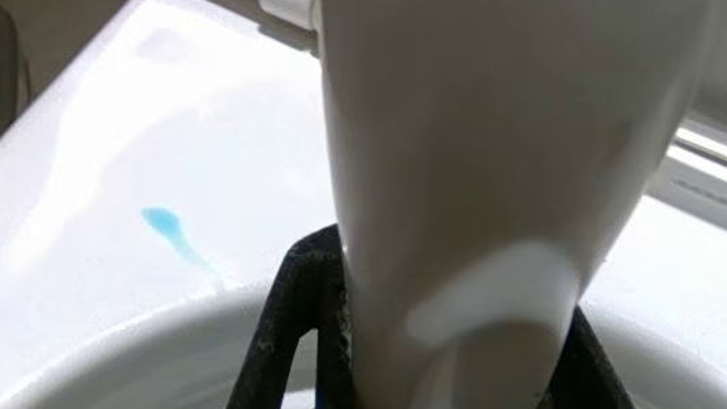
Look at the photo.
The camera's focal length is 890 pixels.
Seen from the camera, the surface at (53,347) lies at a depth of 23.6 centimeters.
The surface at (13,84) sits 46.1 centimeters from the camera.
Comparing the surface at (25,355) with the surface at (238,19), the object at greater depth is the surface at (238,19).
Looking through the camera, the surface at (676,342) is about 25.3 centimeters away.
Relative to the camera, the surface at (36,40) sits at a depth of 72.5 centimeters.
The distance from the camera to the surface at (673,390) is 25.6 centimeters.
